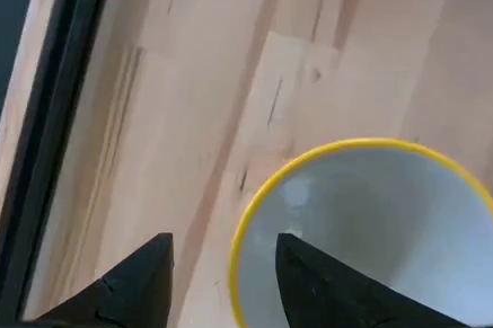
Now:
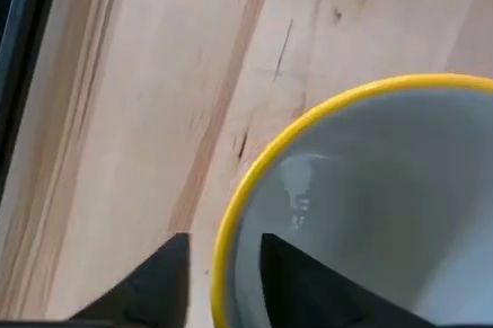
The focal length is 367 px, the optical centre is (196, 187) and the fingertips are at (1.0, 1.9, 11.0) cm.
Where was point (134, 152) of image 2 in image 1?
[157, 182]
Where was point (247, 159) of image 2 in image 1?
[248, 190]
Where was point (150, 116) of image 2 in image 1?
[169, 153]
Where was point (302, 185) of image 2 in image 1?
[300, 198]
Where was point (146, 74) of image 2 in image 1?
[165, 118]
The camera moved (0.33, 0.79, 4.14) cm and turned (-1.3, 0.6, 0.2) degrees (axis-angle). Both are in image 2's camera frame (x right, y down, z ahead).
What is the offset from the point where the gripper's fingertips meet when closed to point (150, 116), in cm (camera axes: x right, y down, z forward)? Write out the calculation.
Same point in image 1: (169, 153)
Lens distortion: small
With the camera's turn undone = (169, 153) rotated by (1.3, -0.6, -0.2) degrees = (165, 145)
Shift in y = 145 − 116 = 29 px
Pixels from centre = 145 − 187 = -42 px
Depth = (focal length × move down − pixels from centre × move ahead) ÷ shift = (367 × 0.79 − (-42) × 4.14) ÷ 29 = (289.93 − (-173.88)) ÷ 29 = 463.81 ÷ 29 = 16.0 cm
Right of the camera = (x − centre x) × depth ÷ focal length = (150 − 196) × 16.0 ÷ 367 = -2.0 cm
Down from the camera = (y − centre y) × depth ÷ focal length = (116 − 187) × 16.0 ÷ 367 = -3.1 cm
From the fingertips = (right, down, depth) − fingertips = (-2.0, -3.1, 16.0) − (1.0, 1.9, 11.0) = (-3.0, -5.0, 5.0) cm
Between the fingers? no
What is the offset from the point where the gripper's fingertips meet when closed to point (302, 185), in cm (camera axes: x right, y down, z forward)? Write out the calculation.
Same point in image 1: (300, 198)
Lens distortion: small
With the camera's turn undone = (300, 198) rotated by (1.3, -0.6, -0.2) degrees = (296, 189)
Shift in x = 296 − 302 = -6 px, too small to triangulate
Depth by eye ≈ 15.3 cm
Right of the camera = (x − centre x) × depth ÷ focal length = (302 − 196) × 15.3 ÷ 367 = 4.4 cm
Down from the camera = (y − centre y) × depth ÷ focal length = (185 − 187) × 15.3 ÷ 367 = -0.1 cm
From the fingertips = (right, down, depth) − fingertips = (4.4, -0.1, 15.3) − (1.0, 1.9, 11.0) = (3.4, -2.0, 4.3) cm
Between the fingers? no
